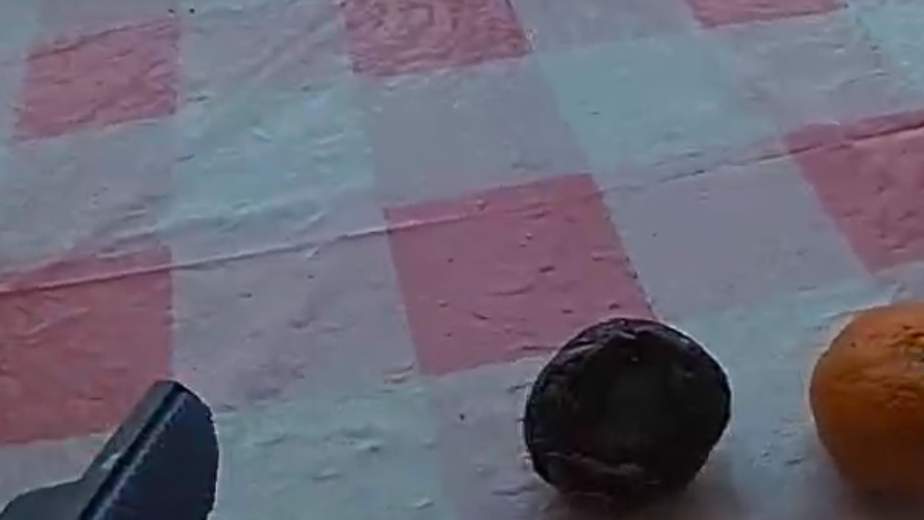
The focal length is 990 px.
Input: The dark wrinkled round fruit — how wide is it in reality? Round it.
Output: Approx. 4 centimetres.
Input: Determine the distance from the orange @ <887, 377> to the dark wrinkled round fruit @ <628, 406>. Round it.
Output: Approx. 5 centimetres.
